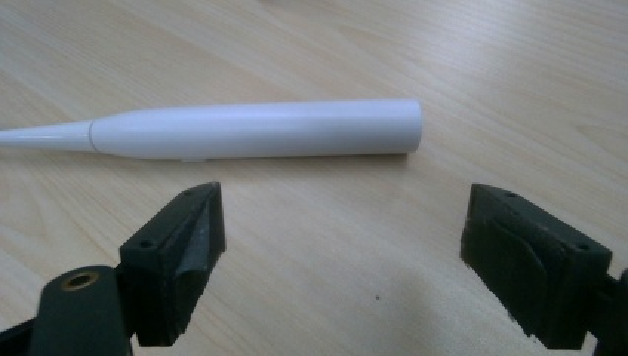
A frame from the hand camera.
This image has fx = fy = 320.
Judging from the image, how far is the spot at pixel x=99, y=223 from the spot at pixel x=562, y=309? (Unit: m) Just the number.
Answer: 0.168
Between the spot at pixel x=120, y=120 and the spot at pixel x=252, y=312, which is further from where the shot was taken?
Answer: spot at pixel x=120, y=120
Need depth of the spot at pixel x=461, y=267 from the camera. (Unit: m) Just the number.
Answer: 0.133
